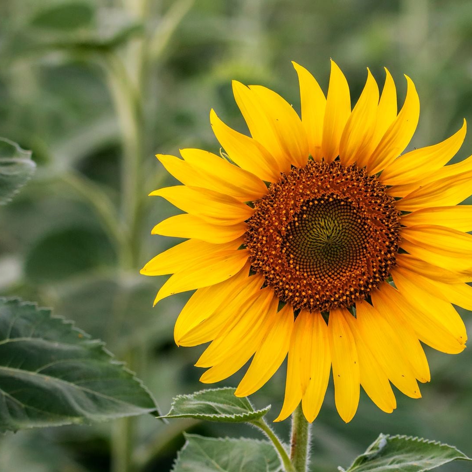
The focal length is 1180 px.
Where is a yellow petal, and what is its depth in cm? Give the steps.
Position in the image: (344, 364)
Endpoints: (339, 310), (348, 421)
Size in the image = sqrt((348 - 339)^2 + (421 - 310)^2) = 111 px
True size ≈ 5.0 cm
Distance = focal length * true size / size in the image = 1180 * 5.0 / 111 = 53.2 cm
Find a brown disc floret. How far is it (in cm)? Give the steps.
Position in the image: (324, 236)
Endpoints: (255, 271), (393, 199)
Size in the image = sqrt((393 - 255)^2 + (271 - 199)^2) = 156 px
True size ≈ 7.3 cm
Distance = focal length * true size / size in the image = 1180 * 7.3 / 156 = 55.2 cm
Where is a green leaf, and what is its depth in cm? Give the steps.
Position in the image: (215, 407)
Endpoints: (170, 406), (271, 407)
Size in the image = sqrt((271 - 170)^2 + (407 - 406)^2) = 101 px
True size ≈ 4.2 cm
Distance = focal length * true size / size in the image = 1180 * 4.2 / 101 = 49.1 cm
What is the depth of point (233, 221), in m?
0.534
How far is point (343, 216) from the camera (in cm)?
56.4
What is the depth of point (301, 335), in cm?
53.7
